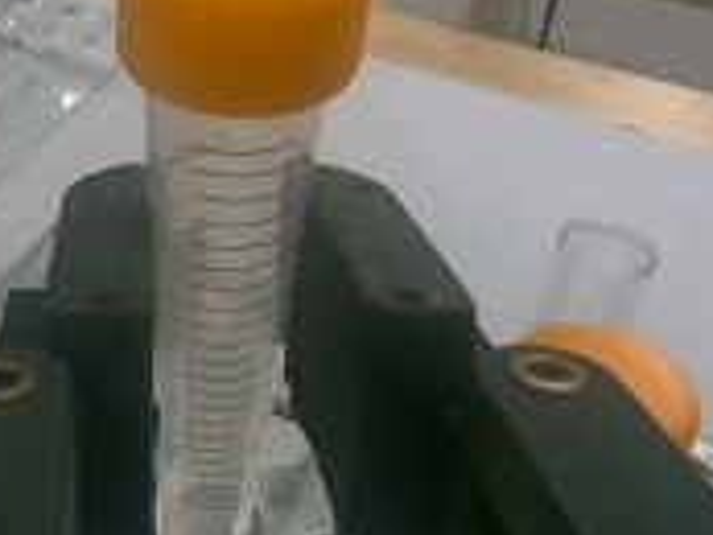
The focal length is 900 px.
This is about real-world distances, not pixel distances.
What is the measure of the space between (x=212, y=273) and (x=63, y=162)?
0.270m

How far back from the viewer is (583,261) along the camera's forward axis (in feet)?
0.499

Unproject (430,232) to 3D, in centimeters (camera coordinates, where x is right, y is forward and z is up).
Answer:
(2.5, 34.0, 1.3)

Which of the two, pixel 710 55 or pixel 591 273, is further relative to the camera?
pixel 710 55

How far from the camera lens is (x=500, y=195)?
36.8cm

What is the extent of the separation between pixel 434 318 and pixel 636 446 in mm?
17

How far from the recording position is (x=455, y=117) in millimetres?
408

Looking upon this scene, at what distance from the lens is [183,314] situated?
8.7 cm

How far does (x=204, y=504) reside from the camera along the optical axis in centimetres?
10.8

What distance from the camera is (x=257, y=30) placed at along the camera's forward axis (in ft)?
0.198

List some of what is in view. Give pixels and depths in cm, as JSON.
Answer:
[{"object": "orange-capped tube", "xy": [232, 187], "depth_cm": 7.5}]

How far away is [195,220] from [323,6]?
2.4 centimetres

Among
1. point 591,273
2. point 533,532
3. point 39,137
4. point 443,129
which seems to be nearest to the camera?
point 533,532

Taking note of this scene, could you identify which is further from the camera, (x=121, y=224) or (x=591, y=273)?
(x=591, y=273)

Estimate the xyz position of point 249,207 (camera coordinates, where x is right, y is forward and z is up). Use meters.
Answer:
(-0.009, 0.077, 0.005)

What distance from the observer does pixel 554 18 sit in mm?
1600

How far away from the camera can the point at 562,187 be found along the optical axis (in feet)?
1.249

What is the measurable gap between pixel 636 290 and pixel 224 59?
4.16 inches
